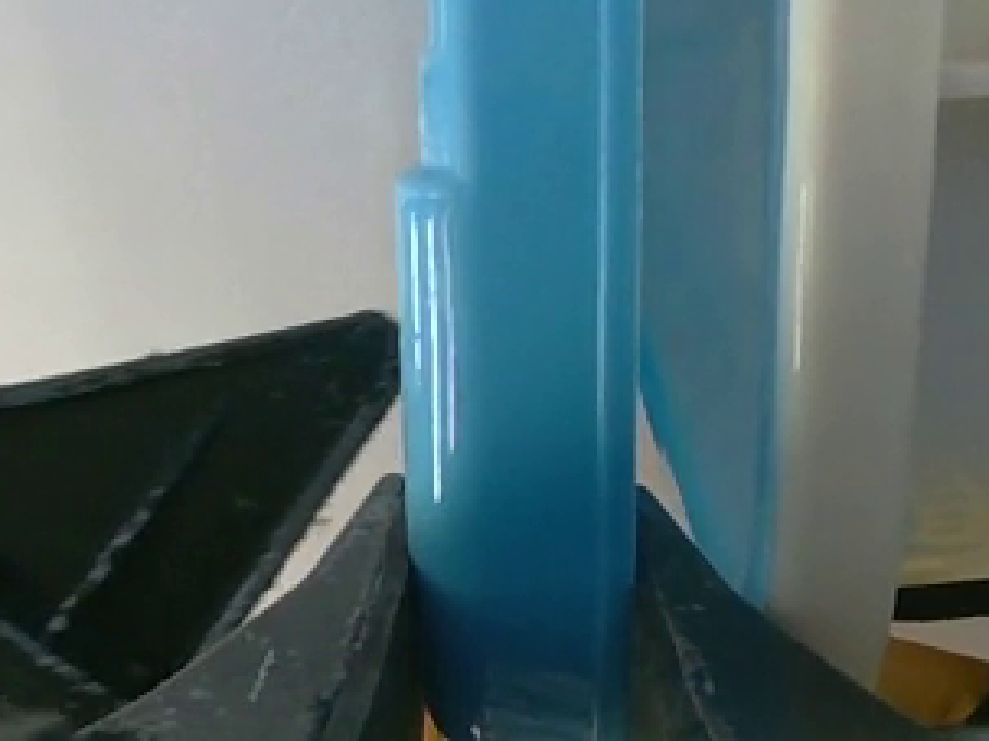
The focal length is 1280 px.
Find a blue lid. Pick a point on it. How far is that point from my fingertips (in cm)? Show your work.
Where the fingertips would meet: pixel (526, 511), depth ≈ 14.9 cm
Blue lid: pixel (517, 207), depth ≈ 10.3 cm
Ahead = object depth - fingertip depth = 10.3 - 14.9 = -4.6 cm
Right of the fingertips ≈ 0.0 cm
Down from the fingertips ≈ -3.0 cm
Total distance = √(ahead² + right² + down²) = √((-4.6)² + 0.0² + (-3.0)²) = 5.5 cm
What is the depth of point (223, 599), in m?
0.215
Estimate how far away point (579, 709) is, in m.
0.115
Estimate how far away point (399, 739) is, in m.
0.103
